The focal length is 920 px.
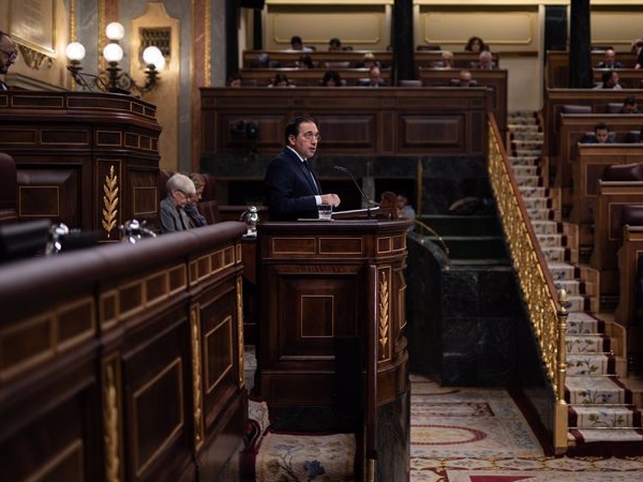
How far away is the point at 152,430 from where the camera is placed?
6.55 ft

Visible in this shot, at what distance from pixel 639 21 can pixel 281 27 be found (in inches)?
243

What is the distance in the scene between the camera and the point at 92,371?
1603 mm

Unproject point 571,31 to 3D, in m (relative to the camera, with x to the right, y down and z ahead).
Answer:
(3.05, -2.55, 11.11)

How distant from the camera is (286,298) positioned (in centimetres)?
395

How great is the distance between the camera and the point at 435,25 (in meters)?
15.6

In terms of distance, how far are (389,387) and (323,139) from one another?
18.3ft

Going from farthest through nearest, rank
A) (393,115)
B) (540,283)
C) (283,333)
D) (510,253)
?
(393,115), (510,253), (540,283), (283,333)

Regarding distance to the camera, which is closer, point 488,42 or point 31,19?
point 31,19

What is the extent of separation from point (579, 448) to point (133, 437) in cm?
446

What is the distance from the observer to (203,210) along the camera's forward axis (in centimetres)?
667

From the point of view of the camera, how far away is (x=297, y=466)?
11.7 ft

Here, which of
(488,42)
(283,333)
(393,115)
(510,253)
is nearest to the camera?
(283,333)

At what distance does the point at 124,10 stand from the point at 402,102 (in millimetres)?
3418

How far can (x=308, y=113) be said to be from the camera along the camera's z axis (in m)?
9.41

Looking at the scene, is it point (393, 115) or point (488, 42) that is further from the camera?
point (488, 42)

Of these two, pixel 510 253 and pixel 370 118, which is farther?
pixel 370 118

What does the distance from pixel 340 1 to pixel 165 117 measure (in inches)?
247

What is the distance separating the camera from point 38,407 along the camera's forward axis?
136 centimetres

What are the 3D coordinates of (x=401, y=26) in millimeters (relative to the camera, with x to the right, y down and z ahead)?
(963, -2590, 11019)

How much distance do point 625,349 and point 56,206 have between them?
403cm

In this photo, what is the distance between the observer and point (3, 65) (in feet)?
15.3

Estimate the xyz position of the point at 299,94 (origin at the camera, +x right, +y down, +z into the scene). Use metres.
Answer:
(-0.23, -1.50, 9.39)
